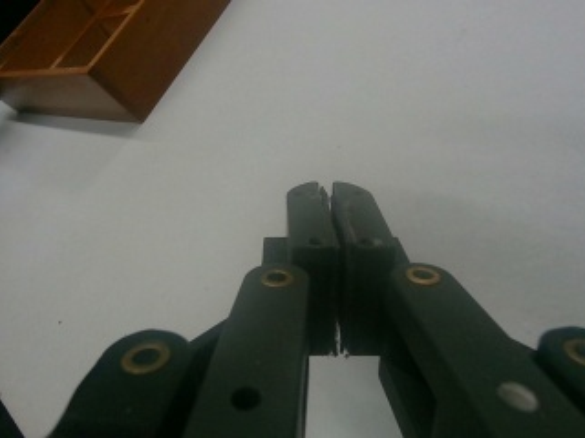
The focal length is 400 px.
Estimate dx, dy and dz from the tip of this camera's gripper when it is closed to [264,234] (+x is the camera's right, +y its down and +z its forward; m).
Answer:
(-0.023, 0.001, 0.074)

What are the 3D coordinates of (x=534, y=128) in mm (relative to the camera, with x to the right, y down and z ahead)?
(94, -35, 152)

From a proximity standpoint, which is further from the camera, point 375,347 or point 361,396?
point 361,396

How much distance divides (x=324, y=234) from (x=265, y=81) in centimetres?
18.9

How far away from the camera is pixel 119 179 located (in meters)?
0.272

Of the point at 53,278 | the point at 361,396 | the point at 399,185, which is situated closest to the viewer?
the point at 361,396

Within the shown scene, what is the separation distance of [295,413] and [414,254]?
11.2cm

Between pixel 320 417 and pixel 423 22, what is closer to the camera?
pixel 320 417

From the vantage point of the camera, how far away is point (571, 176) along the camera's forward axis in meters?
0.137

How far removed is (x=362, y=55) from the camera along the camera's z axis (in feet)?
0.726

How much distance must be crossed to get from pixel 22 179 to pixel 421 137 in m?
0.342

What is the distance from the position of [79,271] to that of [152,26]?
18.0 centimetres

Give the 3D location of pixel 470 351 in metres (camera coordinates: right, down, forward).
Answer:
(0.025, 0.018, 0.054)

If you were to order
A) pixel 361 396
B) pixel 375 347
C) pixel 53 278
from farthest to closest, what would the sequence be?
pixel 53 278, pixel 361 396, pixel 375 347

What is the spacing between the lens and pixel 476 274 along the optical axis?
135 millimetres

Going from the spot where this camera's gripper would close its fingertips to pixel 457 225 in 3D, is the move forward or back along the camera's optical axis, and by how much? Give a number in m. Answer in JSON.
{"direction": "forward", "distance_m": 0.034}

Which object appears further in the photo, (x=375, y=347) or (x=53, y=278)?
(x=53, y=278)

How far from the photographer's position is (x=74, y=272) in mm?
241

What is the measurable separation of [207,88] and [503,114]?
0.195 metres

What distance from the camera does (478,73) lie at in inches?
7.03

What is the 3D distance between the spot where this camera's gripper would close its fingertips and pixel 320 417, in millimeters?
64

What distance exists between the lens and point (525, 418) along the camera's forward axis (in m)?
0.044

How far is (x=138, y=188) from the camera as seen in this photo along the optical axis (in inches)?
10.05

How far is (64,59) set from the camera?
30.4 cm

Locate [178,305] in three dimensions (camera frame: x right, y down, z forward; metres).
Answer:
(-0.054, 0.041, 0.189)

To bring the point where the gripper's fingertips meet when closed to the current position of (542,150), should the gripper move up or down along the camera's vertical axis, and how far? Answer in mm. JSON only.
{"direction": "up", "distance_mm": 32}

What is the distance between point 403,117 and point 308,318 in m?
0.144
